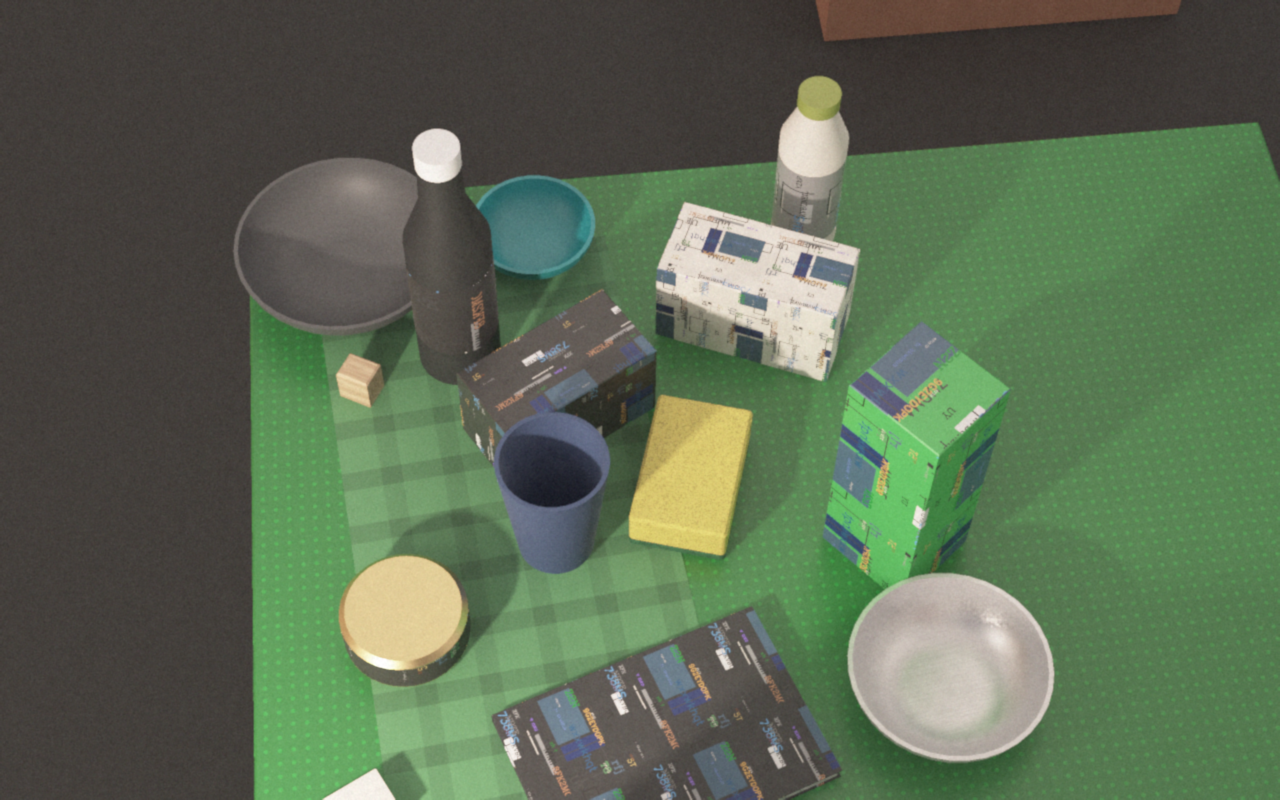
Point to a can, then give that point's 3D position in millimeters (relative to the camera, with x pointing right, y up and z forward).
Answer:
[405, 620], at (-153, -144, 1321)

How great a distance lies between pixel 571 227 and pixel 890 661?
421mm

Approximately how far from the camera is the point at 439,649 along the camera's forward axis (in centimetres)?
131.1

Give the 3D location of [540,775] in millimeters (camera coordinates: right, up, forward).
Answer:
(-64, -240, 1289)

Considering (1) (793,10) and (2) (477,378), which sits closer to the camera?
(2) (477,378)

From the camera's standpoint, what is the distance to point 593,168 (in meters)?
2.46

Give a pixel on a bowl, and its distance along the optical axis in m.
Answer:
(950,667), 1.340 m

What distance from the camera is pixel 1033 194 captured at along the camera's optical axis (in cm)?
156.3

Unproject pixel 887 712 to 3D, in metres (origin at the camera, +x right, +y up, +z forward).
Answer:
(0.161, -0.204, 1.317)

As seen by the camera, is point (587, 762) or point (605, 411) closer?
point (587, 762)

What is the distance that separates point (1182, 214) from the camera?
5.097 feet

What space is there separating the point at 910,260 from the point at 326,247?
441 millimetres

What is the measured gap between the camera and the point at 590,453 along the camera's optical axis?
1.34 m

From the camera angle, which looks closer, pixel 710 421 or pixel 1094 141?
pixel 710 421

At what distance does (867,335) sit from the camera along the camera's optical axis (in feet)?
4.89

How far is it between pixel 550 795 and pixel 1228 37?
1.69m

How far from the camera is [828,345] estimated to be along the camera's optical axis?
142.8cm

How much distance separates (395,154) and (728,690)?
1.29 meters

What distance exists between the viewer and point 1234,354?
1.48 m
